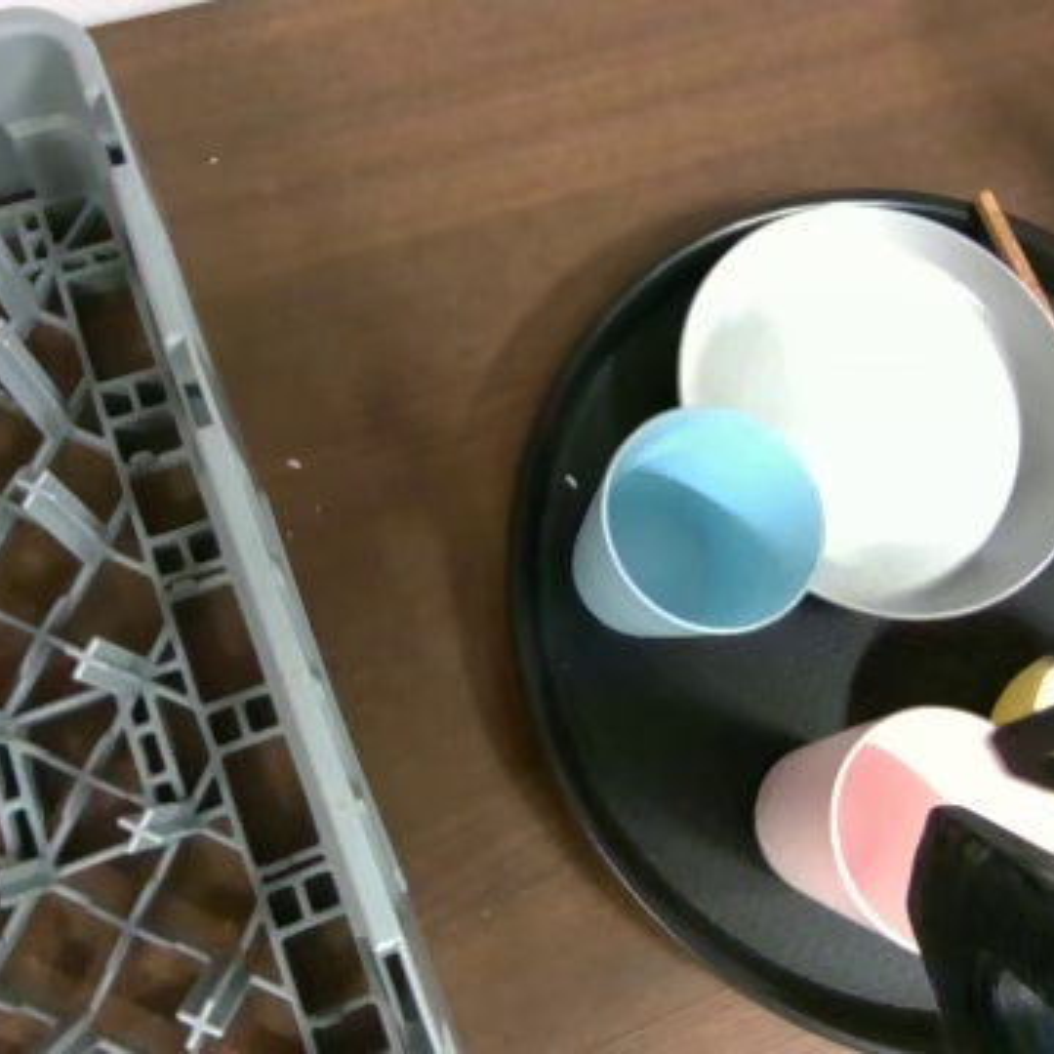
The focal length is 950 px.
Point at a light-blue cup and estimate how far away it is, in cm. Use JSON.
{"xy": [701, 531], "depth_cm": 36.9}
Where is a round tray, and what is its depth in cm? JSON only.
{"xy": [668, 715], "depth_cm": 38.0}
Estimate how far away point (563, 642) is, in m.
0.38
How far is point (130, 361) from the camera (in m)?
0.39
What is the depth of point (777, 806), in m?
0.35
